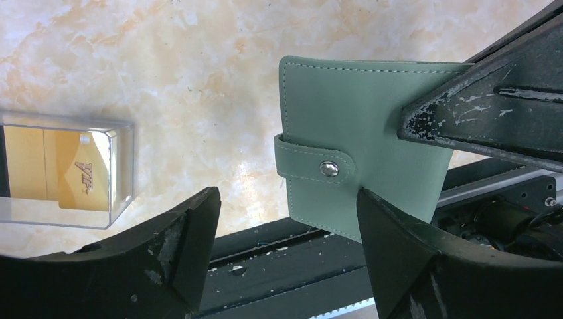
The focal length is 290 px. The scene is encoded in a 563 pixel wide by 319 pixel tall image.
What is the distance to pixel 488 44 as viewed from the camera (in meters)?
0.342

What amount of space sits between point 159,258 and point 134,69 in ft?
0.905

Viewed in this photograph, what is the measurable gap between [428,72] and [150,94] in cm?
28.1

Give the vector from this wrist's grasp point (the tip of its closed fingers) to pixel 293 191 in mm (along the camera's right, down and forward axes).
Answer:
(4, -2, 13)

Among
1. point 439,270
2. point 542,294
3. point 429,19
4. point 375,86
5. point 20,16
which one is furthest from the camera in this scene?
point 429,19

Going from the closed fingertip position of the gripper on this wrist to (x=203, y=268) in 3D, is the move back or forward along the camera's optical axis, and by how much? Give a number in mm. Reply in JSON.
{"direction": "back", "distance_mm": 24}

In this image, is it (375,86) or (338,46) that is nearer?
(375,86)

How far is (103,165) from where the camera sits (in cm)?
28.7

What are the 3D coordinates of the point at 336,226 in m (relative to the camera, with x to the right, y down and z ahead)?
(0.029, 0.038, 0.162)

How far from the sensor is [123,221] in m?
0.335

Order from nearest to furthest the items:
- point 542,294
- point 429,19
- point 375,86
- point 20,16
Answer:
point 542,294
point 375,86
point 20,16
point 429,19

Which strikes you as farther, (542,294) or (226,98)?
(226,98)

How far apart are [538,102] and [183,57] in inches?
11.59

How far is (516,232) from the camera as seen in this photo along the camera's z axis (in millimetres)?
325

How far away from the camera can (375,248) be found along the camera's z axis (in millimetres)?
118

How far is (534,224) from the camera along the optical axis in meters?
0.305

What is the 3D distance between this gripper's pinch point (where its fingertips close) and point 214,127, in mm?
199

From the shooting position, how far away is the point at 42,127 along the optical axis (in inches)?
11.19

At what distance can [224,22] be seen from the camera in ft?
0.977

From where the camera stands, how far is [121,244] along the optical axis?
77 millimetres

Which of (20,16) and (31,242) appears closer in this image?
(20,16)

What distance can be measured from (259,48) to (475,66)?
0.796ft

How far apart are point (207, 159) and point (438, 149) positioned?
26.0 cm

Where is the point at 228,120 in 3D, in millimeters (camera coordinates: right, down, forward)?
(-65, -44, 323)

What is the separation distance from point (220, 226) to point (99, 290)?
0.995 feet

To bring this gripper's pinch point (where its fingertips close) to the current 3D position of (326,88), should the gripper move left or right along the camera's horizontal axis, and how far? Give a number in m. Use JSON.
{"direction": "right", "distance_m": 0.018}

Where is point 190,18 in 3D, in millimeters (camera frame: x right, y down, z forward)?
(-99, -145, 293)
